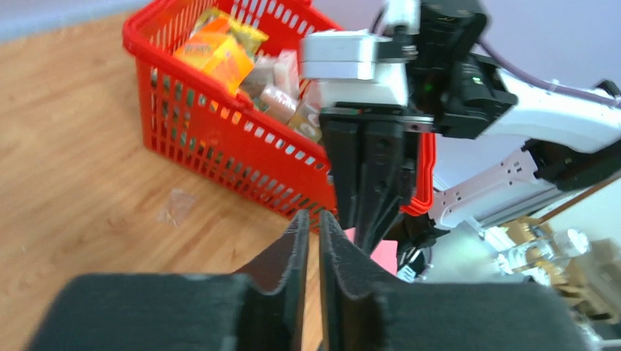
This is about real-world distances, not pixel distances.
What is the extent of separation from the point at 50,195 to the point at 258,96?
36.2cm

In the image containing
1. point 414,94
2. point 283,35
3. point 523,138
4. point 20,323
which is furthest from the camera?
point 523,138

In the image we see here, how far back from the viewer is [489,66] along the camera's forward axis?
1.013 ft

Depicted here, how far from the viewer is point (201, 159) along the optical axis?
0.501 m

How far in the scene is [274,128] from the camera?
1.261 ft

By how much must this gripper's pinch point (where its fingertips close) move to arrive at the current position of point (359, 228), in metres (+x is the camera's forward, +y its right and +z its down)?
(0.081, 0.033, 0.019)

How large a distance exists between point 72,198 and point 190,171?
17.1cm

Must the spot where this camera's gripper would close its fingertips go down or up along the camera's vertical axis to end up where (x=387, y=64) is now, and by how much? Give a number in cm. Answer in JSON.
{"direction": "up", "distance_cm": 8.6}

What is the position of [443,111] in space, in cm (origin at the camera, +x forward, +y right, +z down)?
(28.3, 11.4, -6.0)

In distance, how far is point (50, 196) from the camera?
1.417 feet

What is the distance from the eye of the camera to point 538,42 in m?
0.616

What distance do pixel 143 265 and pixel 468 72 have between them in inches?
18.61

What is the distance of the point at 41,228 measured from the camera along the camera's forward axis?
0.410m

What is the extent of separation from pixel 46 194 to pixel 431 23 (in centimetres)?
51.5

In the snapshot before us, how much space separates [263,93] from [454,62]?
38.4cm

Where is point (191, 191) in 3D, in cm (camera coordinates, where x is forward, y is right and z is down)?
(53.8, -21.2, 2.2)

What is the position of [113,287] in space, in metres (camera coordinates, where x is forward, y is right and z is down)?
(0.032, -0.021, 0.011)

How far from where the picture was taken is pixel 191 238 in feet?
1.643

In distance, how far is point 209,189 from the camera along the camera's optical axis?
21.90 inches

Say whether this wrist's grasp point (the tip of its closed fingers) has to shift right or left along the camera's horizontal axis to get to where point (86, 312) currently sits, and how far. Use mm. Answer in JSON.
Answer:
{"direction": "left", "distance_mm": 21}

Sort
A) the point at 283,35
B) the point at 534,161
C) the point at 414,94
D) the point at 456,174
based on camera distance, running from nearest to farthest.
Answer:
1. the point at 414,94
2. the point at 534,161
3. the point at 283,35
4. the point at 456,174

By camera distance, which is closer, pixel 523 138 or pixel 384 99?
pixel 384 99

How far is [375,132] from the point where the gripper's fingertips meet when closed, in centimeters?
8.2

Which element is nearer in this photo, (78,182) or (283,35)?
(78,182)

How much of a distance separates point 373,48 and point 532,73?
2.143 ft

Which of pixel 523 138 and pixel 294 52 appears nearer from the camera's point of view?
pixel 294 52

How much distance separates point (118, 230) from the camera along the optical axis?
0.453 m
